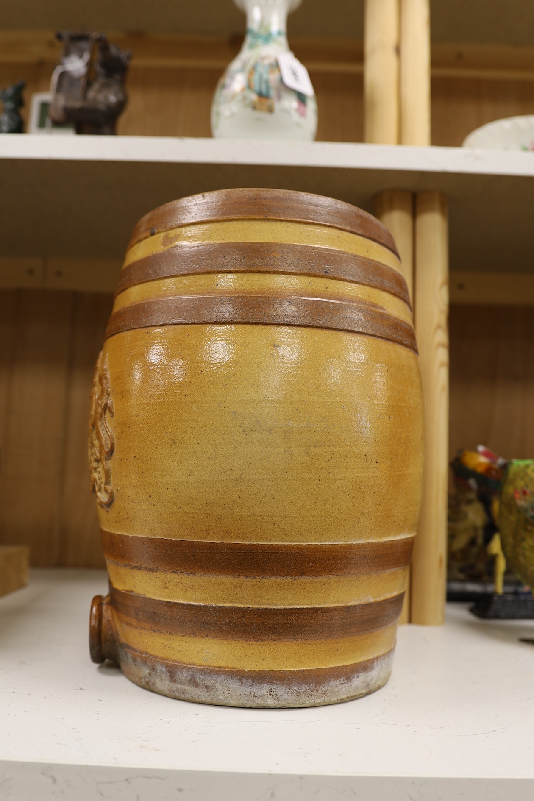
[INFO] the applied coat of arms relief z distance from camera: 62.0 centimeters.
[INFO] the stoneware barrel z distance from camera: 56.0 centimeters.
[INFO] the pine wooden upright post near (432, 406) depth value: 77.3 centimeters.
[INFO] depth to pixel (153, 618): 59.2 centimeters.
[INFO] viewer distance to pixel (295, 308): 57.7 centimeters.
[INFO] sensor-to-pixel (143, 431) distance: 58.5 centimeters.
